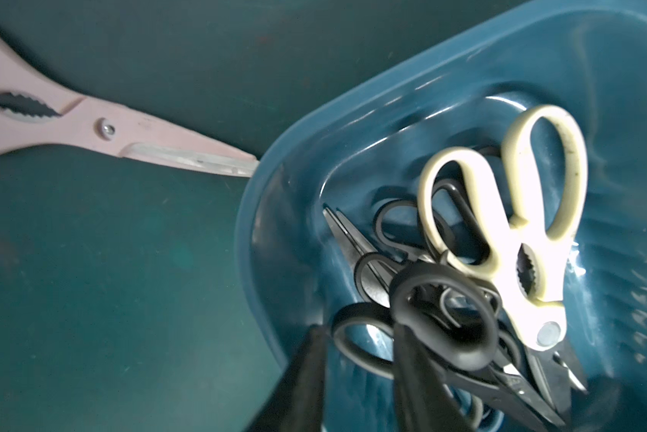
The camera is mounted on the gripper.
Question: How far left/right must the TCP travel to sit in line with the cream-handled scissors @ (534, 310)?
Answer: Measured left/right from the fingertips, the cream-handled scissors @ (534, 310) sits 8.9 cm to the right.

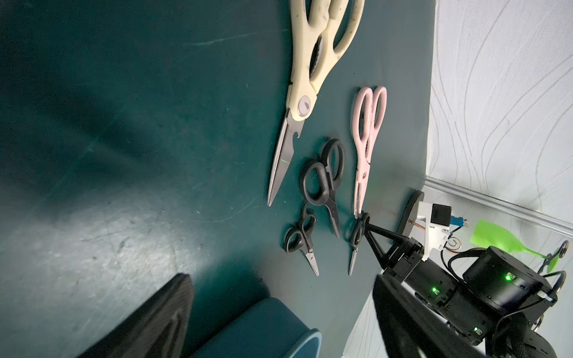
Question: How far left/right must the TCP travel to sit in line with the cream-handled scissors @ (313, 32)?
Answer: Measured left/right from the fingertips, the cream-handled scissors @ (313, 32) sits 2.1 cm to the right.

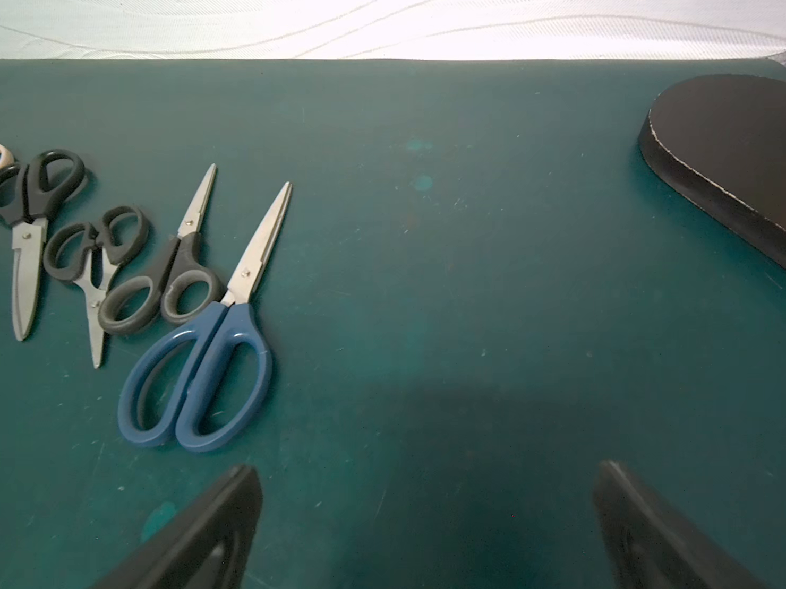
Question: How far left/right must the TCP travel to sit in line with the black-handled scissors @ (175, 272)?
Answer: Measured left/right from the fingertips, the black-handled scissors @ (175, 272) sits 14.7 cm to the left.

